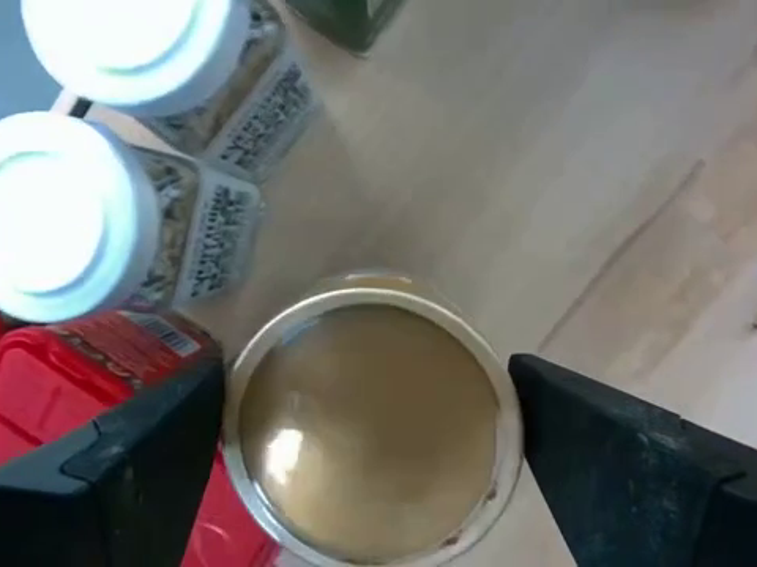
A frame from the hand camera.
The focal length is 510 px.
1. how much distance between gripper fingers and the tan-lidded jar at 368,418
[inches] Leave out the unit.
0.7
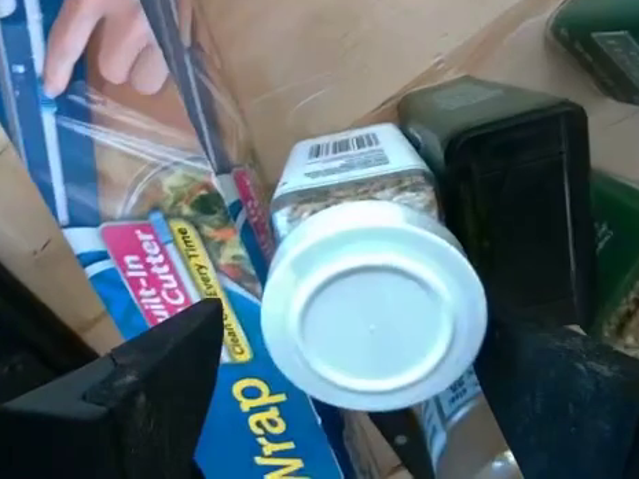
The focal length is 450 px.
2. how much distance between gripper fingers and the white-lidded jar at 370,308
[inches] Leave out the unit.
1.0
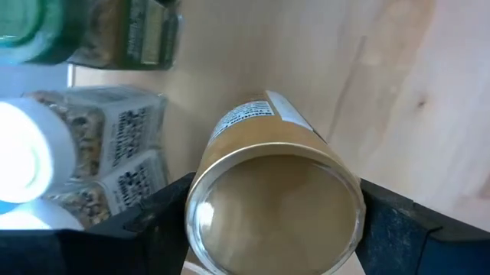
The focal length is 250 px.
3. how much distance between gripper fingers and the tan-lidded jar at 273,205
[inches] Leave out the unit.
1.2
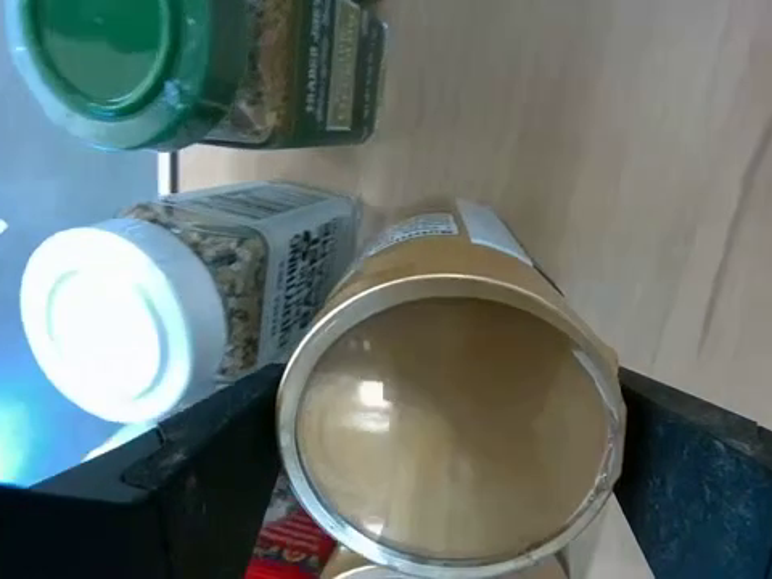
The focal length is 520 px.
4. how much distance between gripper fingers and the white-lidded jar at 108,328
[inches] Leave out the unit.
2.6
